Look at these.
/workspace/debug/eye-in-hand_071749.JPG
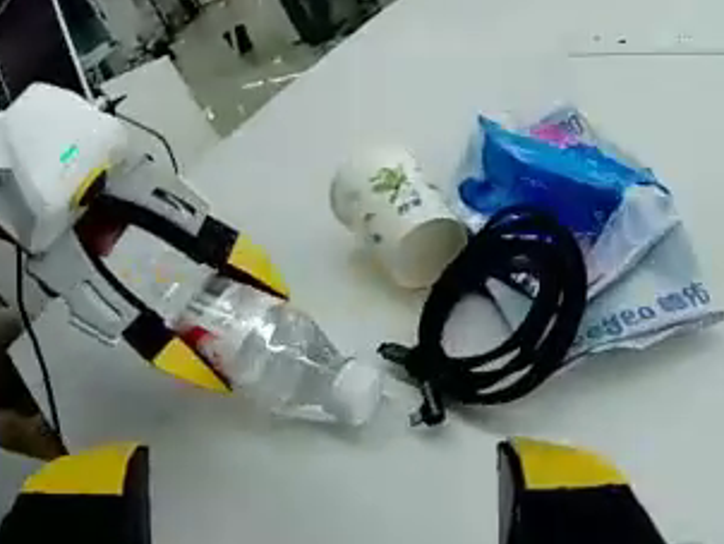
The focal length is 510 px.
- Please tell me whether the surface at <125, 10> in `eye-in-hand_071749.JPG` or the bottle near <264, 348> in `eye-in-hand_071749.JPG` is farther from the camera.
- the surface at <125, 10> in `eye-in-hand_071749.JPG`
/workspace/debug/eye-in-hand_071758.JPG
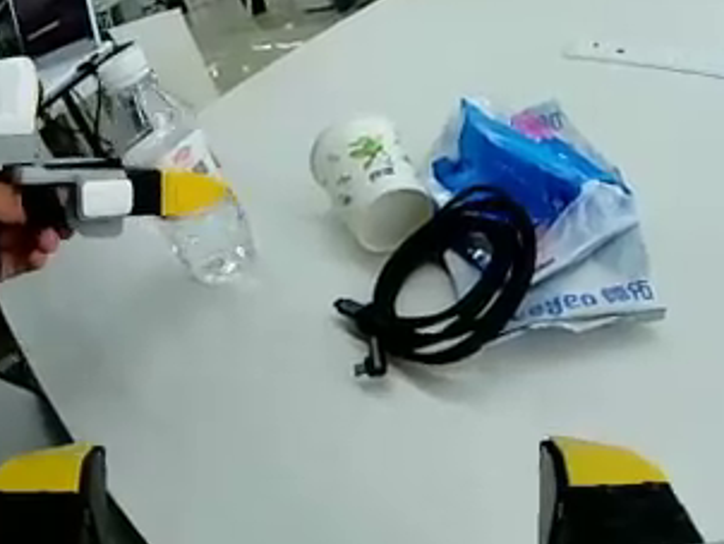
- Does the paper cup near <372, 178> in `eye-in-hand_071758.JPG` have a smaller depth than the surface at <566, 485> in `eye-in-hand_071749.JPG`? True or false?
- false
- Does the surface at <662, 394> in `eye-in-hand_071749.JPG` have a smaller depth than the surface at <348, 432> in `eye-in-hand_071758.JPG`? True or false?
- true
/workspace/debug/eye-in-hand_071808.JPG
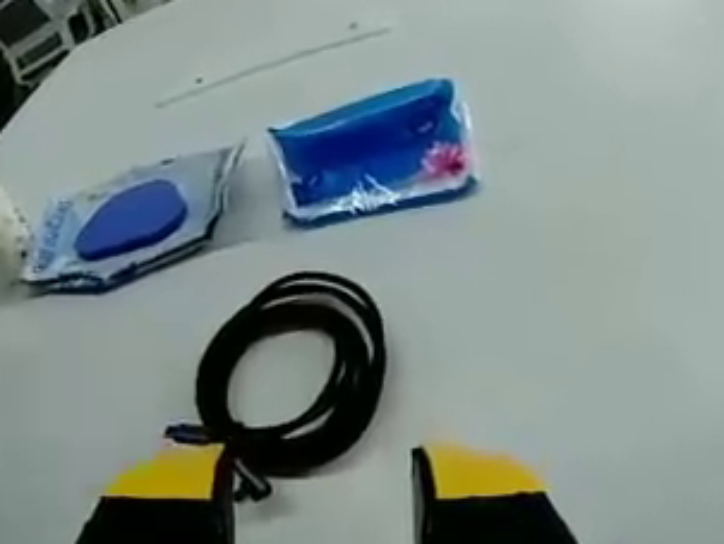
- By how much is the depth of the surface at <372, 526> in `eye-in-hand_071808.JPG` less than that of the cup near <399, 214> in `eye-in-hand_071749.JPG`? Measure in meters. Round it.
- 0.10 m
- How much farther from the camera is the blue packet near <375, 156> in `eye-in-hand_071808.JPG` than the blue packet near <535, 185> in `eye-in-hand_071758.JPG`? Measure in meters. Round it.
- 0.06 m
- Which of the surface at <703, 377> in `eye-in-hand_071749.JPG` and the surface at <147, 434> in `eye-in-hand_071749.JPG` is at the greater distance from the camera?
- the surface at <147, 434> in `eye-in-hand_071749.JPG`
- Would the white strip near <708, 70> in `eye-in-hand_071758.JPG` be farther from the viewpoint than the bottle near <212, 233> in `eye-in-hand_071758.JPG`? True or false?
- true
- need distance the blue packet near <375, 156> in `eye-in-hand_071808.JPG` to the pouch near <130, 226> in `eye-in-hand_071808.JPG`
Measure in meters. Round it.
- ~0.20 m
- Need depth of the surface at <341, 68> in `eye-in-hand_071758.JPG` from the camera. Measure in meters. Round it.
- ~0.63 m
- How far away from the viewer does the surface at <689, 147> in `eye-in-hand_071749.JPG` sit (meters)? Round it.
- ~0.30 m
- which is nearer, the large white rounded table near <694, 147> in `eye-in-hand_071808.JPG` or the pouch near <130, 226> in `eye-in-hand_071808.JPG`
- the large white rounded table
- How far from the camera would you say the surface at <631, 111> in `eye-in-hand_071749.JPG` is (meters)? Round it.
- ~0.36 m
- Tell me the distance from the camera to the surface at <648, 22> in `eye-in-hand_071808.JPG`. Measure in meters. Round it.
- ~0.39 m
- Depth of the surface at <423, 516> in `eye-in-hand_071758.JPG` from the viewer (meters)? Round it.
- ~0.20 m
